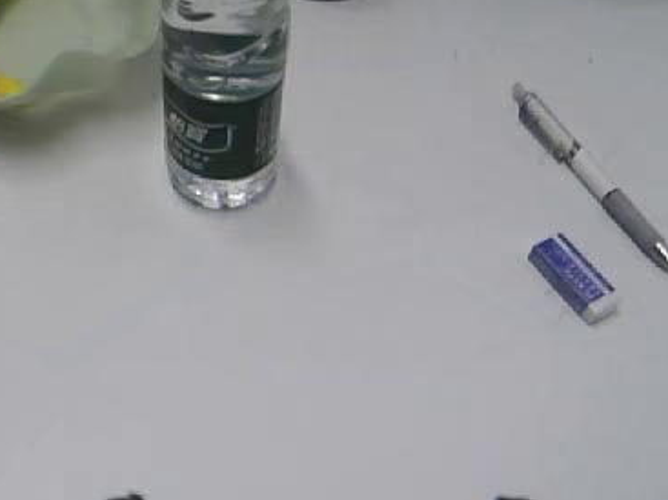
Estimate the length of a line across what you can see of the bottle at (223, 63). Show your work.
Physical size ≈ 5.5 cm
Endpoints: (162, 63), (284, 63)
Size in pixels = 284 − 162 = 122 px
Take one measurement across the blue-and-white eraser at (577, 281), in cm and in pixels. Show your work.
Physical size ≈ 4.9 cm
Endpoints: (542, 243), (607, 313)
Size in pixels = √((607 − 542)² + (313 − 243)²) = 96 px
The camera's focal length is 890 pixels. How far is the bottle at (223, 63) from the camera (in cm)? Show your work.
Depth = focal length × physical size ÷ size in pixels = 890 × 5.5 ÷ 122 = 40.1 cm
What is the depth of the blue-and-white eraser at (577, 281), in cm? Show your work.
Depth = focal length × physical size ÷ size in pixels = 890 × 4.9 ÷ 96 = 45.4 cm
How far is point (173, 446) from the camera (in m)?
0.398
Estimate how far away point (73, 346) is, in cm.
42.1
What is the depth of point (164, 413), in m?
0.407
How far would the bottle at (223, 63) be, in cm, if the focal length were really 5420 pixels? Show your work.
Depth = focal length × physical size ÷ size in pixels = 5420 × 5.5 ÷ 122 = 244.3 cm
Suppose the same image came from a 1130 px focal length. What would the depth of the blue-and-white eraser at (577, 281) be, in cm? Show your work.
Depth = focal length × physical size ÷ size in pixels = 1130 × 4.9 ÷ 96 = 57.7 cm
